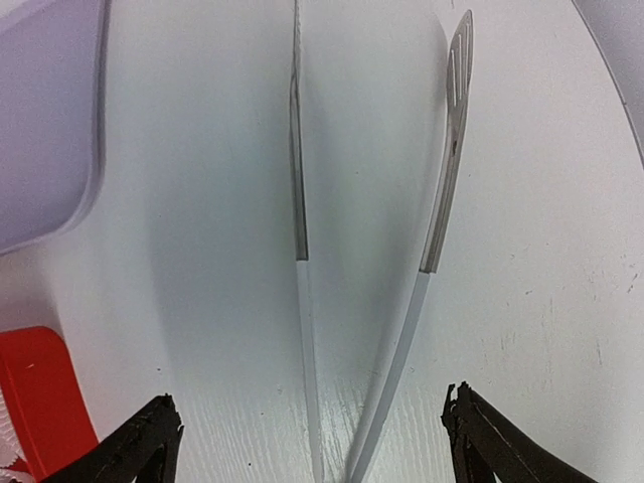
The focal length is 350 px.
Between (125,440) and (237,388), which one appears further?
(237,388)

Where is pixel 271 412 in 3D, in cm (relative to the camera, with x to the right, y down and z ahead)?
(-2.3, 8.9, 16.5)

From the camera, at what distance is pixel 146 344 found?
6.54 inches

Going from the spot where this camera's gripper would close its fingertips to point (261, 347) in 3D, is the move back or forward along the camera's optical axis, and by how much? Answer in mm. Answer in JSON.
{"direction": "forward", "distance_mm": 74}

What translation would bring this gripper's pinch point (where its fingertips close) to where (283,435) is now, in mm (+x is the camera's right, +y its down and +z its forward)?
(-16, 50, 70)

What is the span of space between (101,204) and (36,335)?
0.294ft

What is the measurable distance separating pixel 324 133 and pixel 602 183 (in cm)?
19.4

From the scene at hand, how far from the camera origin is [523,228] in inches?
6.90

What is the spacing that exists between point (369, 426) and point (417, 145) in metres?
0.153

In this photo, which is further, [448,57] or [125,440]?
[448,57]

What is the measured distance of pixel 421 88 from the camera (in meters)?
0.180

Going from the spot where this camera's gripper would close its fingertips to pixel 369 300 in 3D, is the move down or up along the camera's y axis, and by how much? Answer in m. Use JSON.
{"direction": "up", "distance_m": 0.023}

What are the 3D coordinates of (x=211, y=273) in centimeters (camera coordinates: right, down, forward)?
(-5.2, 1.6, 17.0)

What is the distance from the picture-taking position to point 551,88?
0.184m

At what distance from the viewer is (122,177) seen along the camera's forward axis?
17.3 cm

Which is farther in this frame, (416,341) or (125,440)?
(416,341)

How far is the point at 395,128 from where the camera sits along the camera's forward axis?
0.178 metres

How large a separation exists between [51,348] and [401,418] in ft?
0.666

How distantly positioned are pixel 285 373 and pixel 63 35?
0.279 metres

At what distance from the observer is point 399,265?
0.565ft

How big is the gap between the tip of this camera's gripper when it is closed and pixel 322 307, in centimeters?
7.9

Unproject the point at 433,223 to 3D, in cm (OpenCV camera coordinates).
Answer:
(6.2, -1.0, 17.4)

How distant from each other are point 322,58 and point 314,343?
157 mm

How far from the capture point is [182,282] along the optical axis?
0.169m

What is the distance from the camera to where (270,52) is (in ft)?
0.591
